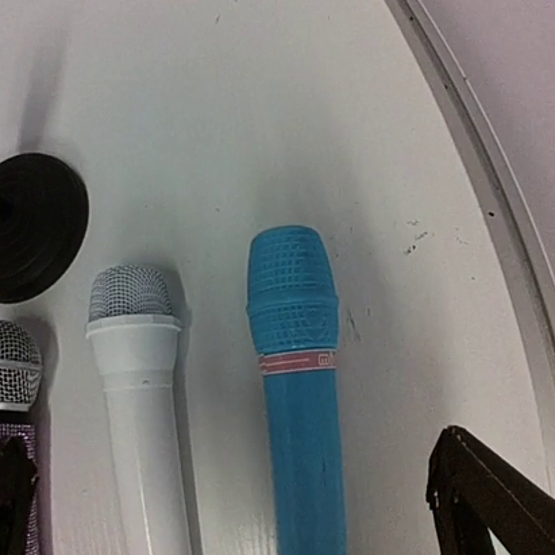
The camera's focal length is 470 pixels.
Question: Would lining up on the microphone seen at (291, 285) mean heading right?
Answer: yes

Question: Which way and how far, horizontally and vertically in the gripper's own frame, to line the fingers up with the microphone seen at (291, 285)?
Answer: The in-plane displacement from the gripper axis to the microphone seen at (291, 285) amounts to 2.9 centimeters to the right and 2.8 centimeters down.

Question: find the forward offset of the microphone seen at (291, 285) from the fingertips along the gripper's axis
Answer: The along-axis distance from the fingertips to the microphone seen at (291, 285) works out to 11.8 centimeters.

